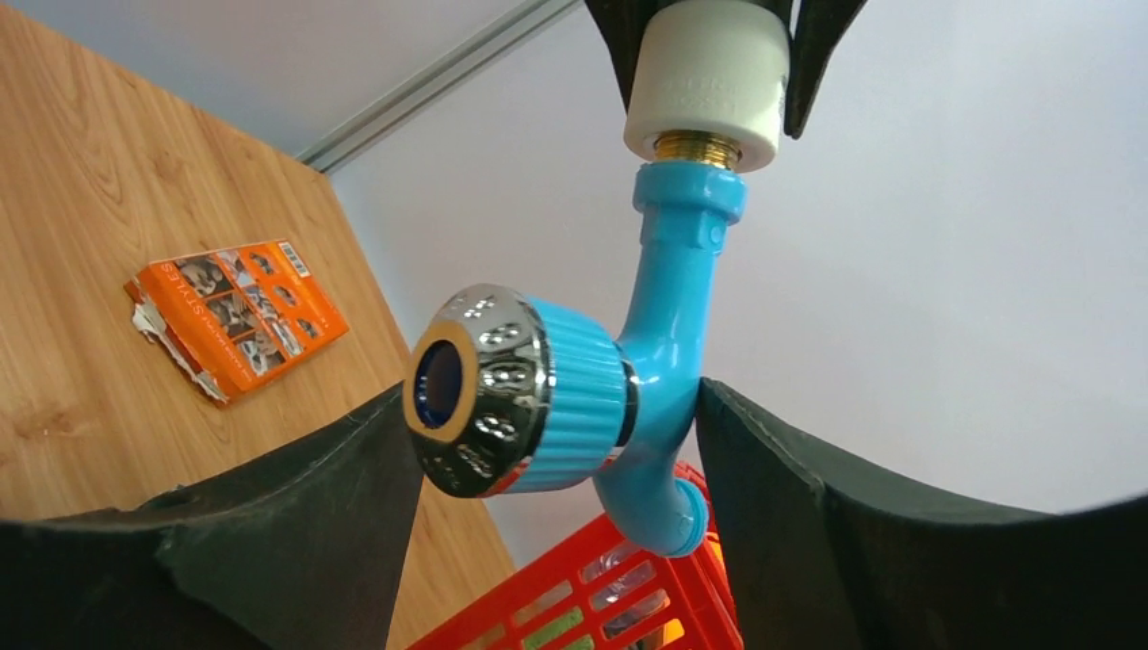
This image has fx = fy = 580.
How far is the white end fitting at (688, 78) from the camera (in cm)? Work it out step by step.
True span ≈ 3.4 cm
Edges: (637, 72), (785, 91)
Span in pixels = sqrt((785 - 637)^2 + (91 - 72)^2) = 149 px
Distance = focal length * true span / span in pixels = 580 * 3.4 / 149 = 13.2 cm
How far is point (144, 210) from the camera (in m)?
0.41
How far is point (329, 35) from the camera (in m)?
0.62
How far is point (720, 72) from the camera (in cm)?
12.4
